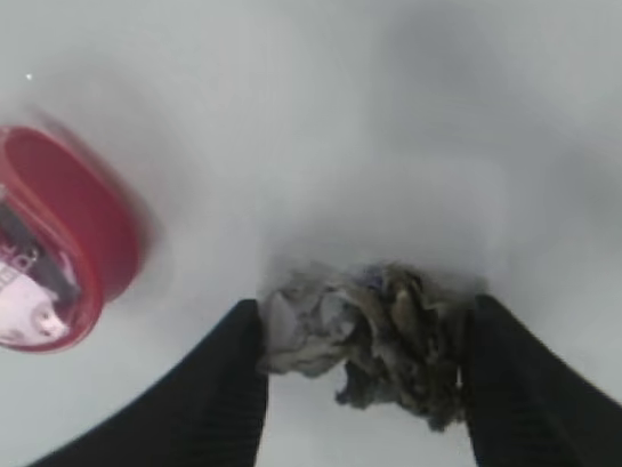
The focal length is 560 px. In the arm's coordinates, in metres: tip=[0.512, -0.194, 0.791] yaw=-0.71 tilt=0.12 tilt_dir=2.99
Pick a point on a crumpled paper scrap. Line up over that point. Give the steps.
Crumpled paper scrap: at (365, 345)
Spot straight below the gripper: (362, 314)
Gap right in the image ~ 0.002 m
Gap up in the image ~ 0.001 m
Image right, in the arm's axes = (cos(yaw), sin(yaw)) = (cos(-0.71), sin(-0.71)) = (0.758, -0.652)
Image up, in the arm's axes = (-sin(yaw), cos(yaw)) = (0.652, 0.758)
Move = gap right * image right + gap up * image up = 0.002 * (0.758, -0.652) + 0.001 * (0.652, 0.758) = (0.002, -0.001) m
New position = tip + move = (0.512, -0.194) + (0.002, -0.001) = (0.514, -0.195) m
Distance to move = sqrt(0.002**2 + (-0.001)**2) = 0.002 m
Lined up to begin with (within 0.02 m)? 0.002 < 0.02, so yes
